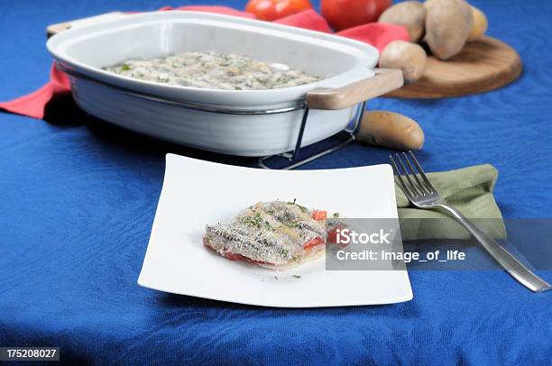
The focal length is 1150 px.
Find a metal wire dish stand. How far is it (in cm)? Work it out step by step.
Location: (264, 160)
Opposite edges: (56, 65), (354, 141)
Size in pixels = sqrt((354 - 56)^2 + (141 - 65)^2) = 308 px
True size ≈ 29.9 cm
Depth = focal length * true size / size in pixels = 1150 * 29.9 / 308 = 111.6 cm
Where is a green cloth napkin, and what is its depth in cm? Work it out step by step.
Location: (458, 196)
Opposite edges: (400, 223), (492, 194)
Size in pixels = sqrt((492 - 400)^2 + (223 - 194)^2) = 96 px
True size ≈ 8.1 cm
Depth = focal length * true size / size in pixels = 1150 * 8.1 / 96 = 97.0 cm
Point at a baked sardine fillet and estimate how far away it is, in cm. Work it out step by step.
Location: (271, 235)
Opposite edges: (203, 239), (325, 232)
Size in pixels = sqrt((325 - 203)^2 + (239 - 232)^2) = 122 px
True size ≈ 9.5 cm
Depth = focal length * true size / size in pixels = 1150 * 9.5 / 122 = 89.5 cm
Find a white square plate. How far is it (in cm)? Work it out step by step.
Location: (249, 281)
Opposite edges: (151, 230), (406, 273)
Size in pixels = sqrt((406 - 151)^2 + (273 - 230)^2) = 259 px
True size ≈ 20.4 cm
Depth = focal length * true size / size in pixels = 1150 * 20.4 / 259 = 90.6 cm
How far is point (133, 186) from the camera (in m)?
1.07
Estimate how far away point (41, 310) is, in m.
0.87
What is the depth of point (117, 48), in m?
1.29
